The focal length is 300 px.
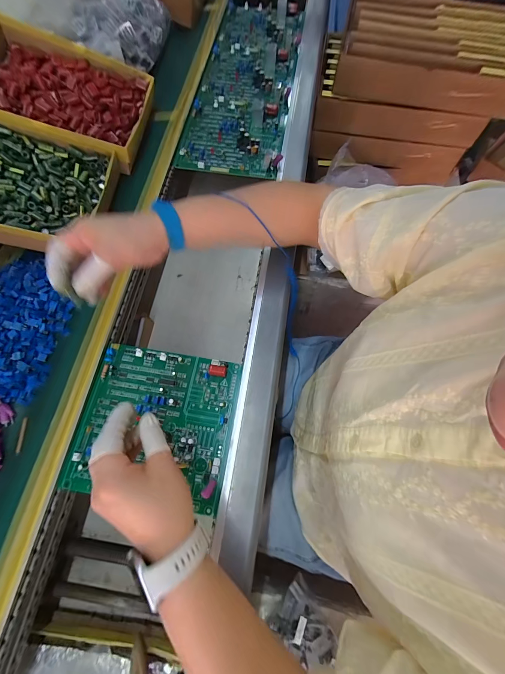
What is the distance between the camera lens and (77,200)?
0.439 metres

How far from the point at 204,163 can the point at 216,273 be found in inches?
7.53

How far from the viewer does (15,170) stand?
431 mm

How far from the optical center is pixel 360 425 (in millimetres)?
286

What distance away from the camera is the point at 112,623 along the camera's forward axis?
15.26 inches

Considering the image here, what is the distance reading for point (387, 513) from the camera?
243 mm

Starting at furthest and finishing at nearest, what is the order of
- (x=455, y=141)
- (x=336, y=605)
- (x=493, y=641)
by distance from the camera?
(x=455, y=141), (x=336, y=605), (x=493, y=641)

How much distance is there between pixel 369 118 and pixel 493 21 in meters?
0.308

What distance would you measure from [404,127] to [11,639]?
1005mm

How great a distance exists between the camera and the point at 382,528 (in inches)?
9.59

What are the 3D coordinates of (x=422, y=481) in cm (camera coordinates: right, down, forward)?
(12.8, 10.8, 22.4)

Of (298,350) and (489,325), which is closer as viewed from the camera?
(489,325)

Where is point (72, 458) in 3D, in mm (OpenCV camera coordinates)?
(-214, 144, 367)

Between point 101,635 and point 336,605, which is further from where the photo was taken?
point 336,605

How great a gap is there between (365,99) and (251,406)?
664 millimetres

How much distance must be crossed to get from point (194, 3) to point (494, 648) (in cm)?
103.3

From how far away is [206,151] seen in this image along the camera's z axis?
52.8cm

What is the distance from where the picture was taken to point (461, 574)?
19.0cm

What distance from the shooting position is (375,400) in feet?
0.922

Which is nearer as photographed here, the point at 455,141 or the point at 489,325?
the point at 489,325

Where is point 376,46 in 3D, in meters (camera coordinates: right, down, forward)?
(0.241, -0.559, 0.550)

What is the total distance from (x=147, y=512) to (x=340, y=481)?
0.596 ft

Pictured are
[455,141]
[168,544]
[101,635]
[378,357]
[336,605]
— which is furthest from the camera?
[455,141]
